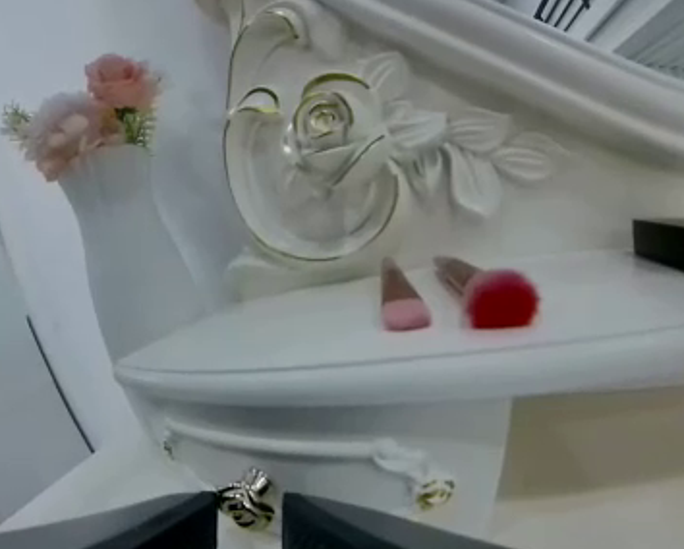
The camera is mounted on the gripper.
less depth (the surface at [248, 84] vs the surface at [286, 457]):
the surface at [286, 457]
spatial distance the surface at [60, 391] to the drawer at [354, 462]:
842 millimetres
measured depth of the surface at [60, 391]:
480 millimetres
